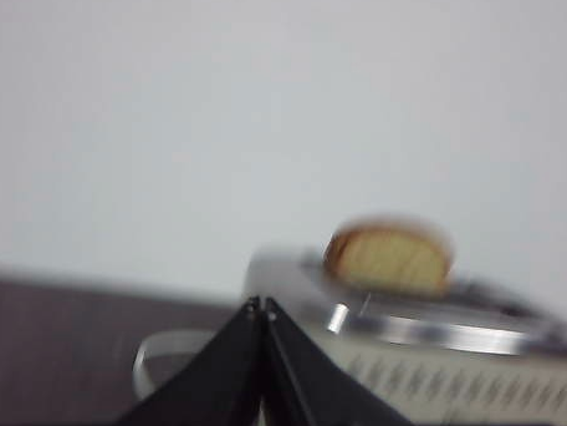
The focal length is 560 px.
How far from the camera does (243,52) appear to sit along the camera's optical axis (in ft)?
2.57

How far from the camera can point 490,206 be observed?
0.93m

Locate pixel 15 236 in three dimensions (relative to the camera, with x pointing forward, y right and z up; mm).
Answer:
(758, -364, -31)

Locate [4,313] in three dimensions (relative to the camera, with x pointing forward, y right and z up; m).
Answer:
(0.648, -0.324, -0.116)

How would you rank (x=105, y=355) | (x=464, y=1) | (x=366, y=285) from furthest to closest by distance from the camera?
(x=464, y=1) > (x=105, y=355) > (x=366, y=285)

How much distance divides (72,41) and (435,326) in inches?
23.72

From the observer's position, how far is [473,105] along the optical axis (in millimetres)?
887

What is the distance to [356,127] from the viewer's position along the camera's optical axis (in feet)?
2.79

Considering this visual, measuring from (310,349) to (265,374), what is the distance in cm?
1.3

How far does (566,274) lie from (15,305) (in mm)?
869

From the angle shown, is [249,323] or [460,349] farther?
[460,349]

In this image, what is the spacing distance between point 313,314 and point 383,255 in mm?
121

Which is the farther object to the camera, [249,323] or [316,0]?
[316,0]

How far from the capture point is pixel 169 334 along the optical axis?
692 millimetres

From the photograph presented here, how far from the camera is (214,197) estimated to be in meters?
0.82

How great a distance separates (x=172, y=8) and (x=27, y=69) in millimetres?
205

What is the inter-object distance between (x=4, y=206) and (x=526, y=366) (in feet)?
2.16

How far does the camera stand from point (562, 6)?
0.89 m

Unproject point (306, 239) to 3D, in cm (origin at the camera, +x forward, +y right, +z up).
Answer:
(86.7, 3.5, -4.1)

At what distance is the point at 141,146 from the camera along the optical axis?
2.544ft

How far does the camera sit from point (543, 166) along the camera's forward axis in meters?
0.94

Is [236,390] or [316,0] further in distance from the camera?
[316,0]

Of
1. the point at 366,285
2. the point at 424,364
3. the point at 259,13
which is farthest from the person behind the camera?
the point at 259,13
